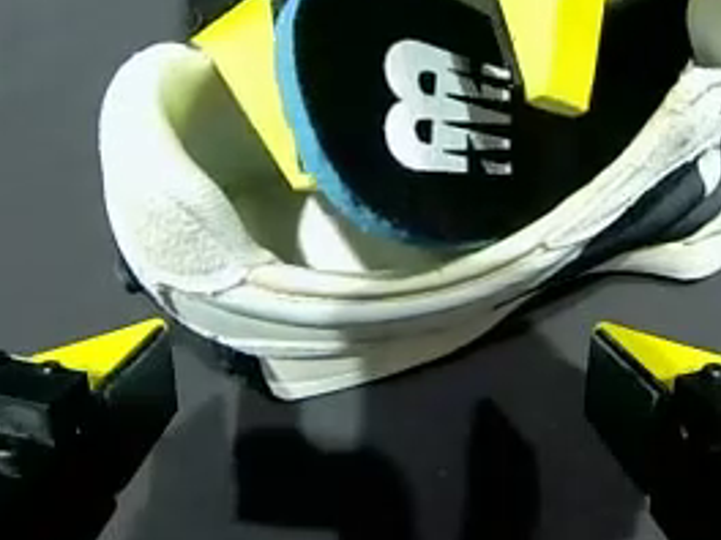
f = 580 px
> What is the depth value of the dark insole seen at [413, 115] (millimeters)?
94 millimeters
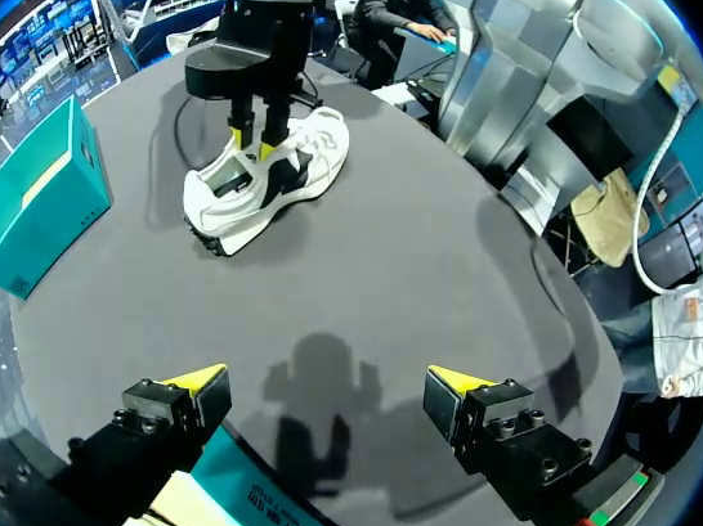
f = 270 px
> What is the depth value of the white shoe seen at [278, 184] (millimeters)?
328 millimeters
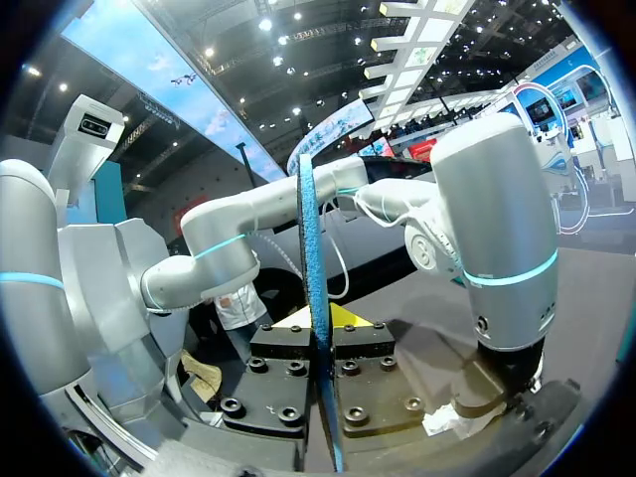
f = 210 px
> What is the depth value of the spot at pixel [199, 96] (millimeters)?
3703 millimeters
